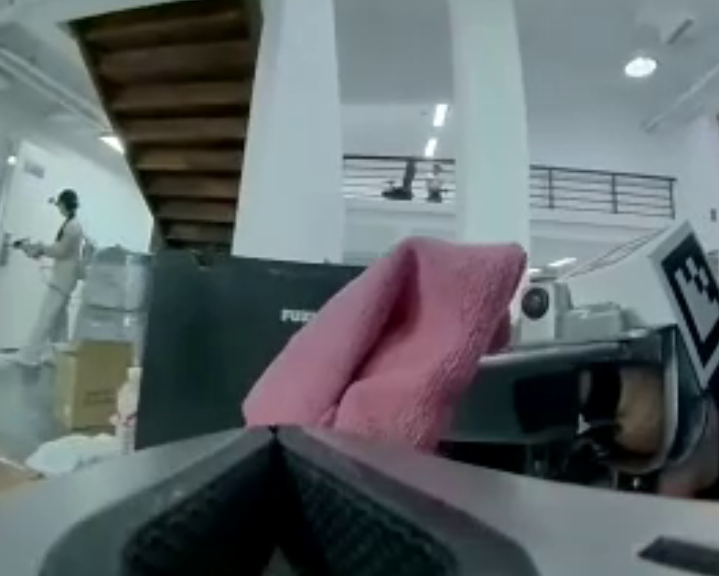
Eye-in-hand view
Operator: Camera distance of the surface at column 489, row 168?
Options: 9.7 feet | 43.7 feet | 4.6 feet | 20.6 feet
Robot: 4.6 feet
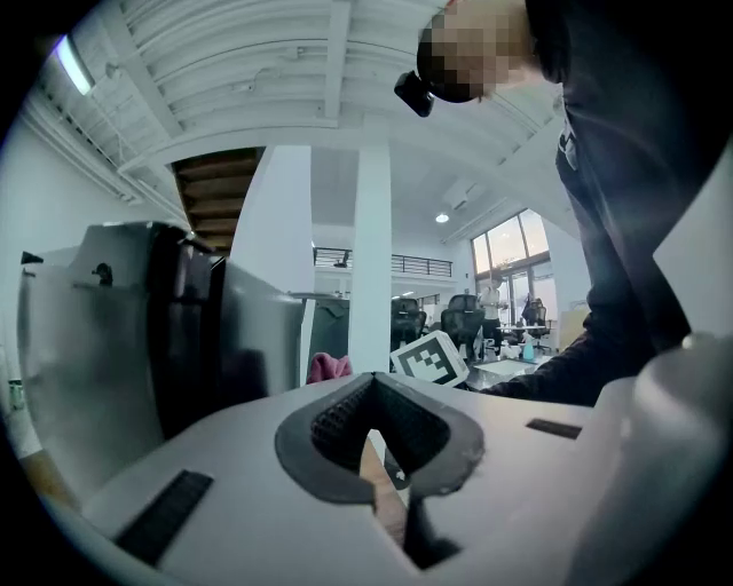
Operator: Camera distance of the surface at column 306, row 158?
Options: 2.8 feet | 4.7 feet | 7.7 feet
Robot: 7.7 feet
